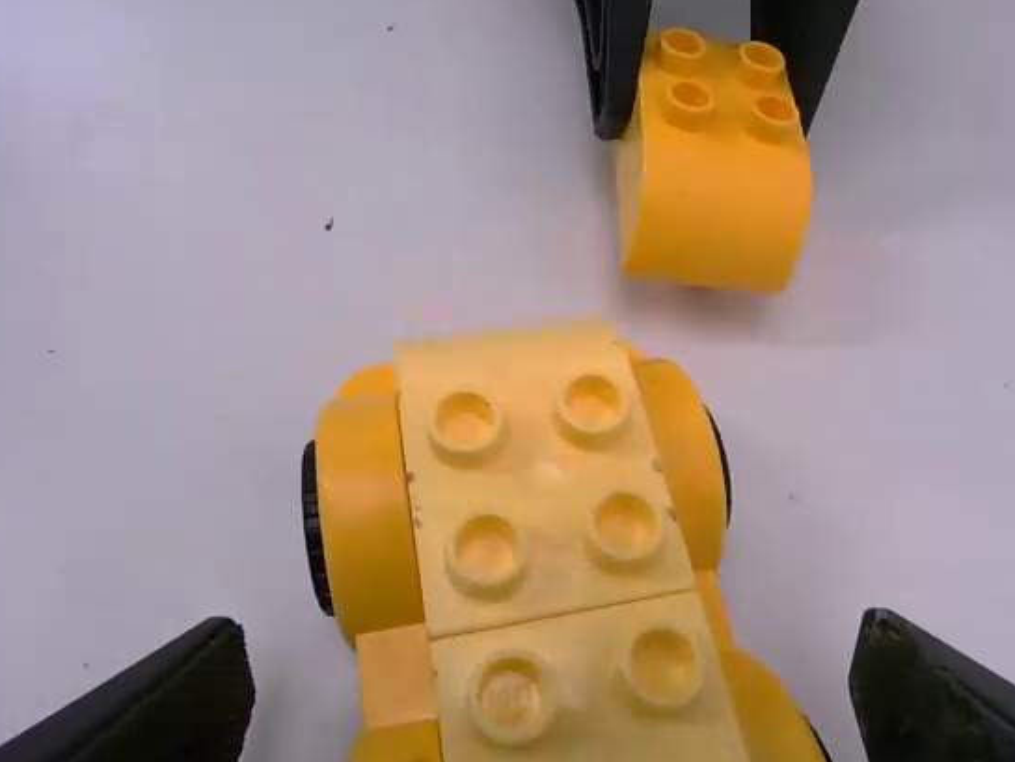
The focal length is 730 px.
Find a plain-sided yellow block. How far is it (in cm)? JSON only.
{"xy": [585, 720], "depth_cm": 7.7}
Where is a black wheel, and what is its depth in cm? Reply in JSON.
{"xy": [311, 528], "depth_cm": 9.8}
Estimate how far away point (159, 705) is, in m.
0.074
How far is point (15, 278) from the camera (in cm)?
14.2
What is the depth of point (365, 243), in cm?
15.5
